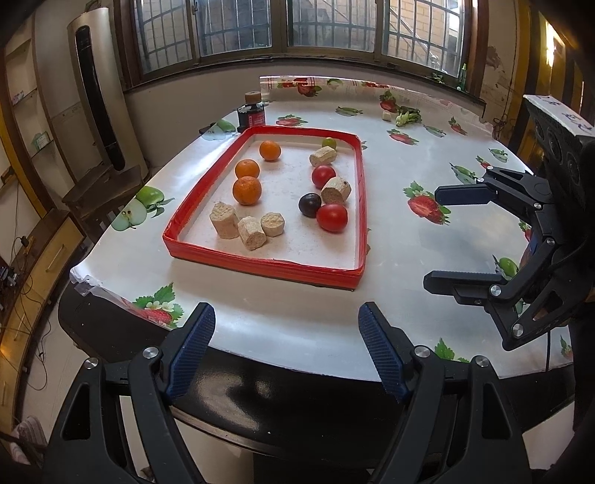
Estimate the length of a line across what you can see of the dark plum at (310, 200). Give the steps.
Actual span ~ 3.0 cm
Opposite edges: (304, 215), (315, 192)
Apparent span = sqrt((315 - 304)**2 + (215 - 192)**2) = 25 px
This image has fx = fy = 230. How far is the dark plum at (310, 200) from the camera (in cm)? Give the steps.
Depth = focal length * actual span / apparent span = 230 * 3.0 / 25 = 27.6 cm
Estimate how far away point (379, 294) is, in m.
0.201
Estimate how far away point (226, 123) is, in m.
0.450
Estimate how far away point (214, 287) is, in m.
0.210
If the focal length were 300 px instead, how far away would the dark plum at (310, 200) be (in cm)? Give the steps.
Depth = focal length * actual span / apparent span = 300 * 3.0 / 25 = 36.0 cm
